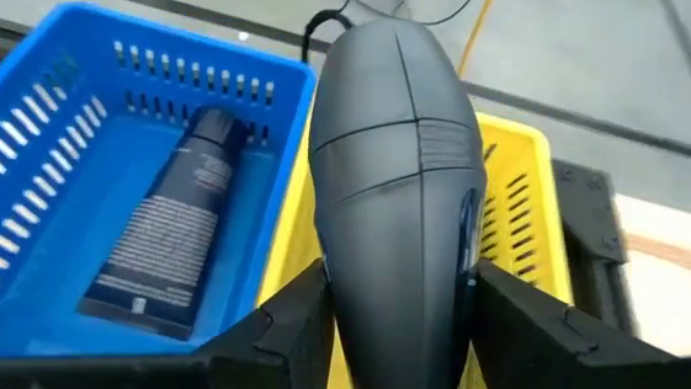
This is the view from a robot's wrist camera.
distance from the dark grey bottle at pixel (392, 142) to the blue bin at pixel (36, 166) is roughly 17.0 cm
The distance between the lens and the dark tube at pixel (165, 246) is 17.3 cm.
The blue bin at pixel (36, 166) lies at roughly 17.3 cm from the camera.
The vector from the dark tube at pixel (165, 246) to the spot at pixel (445, 246) has a length of 13.7 cm.
The distance of the spot at pixel (205, 286) from the spot at pixel (457, 218) is about 13.8 cm.
From the camera, the spot at pixel (10, 139) is more distant than the spot at pixel (445, 246) by 8.2 cm.
Comparing the spot at pixel (27, 5) with the dark grey bottle at pixel (392, 142), the object at greater depth is the spot at pixel (27, 5).
Of the spot at pixel (205, 286) and the spot at pixel (536, 9), the one nearer the lens is the spot at pixel (205, 286).
